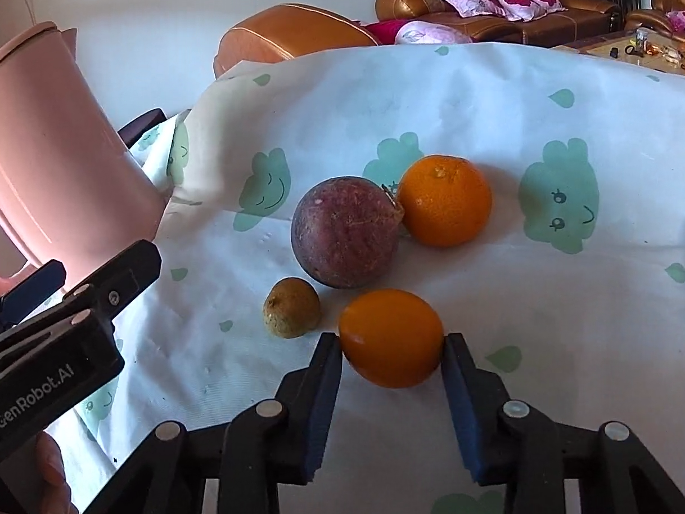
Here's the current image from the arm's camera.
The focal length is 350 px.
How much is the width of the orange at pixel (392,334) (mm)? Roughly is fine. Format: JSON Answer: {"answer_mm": 34}
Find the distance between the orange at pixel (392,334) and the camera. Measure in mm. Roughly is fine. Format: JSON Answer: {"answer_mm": 111}
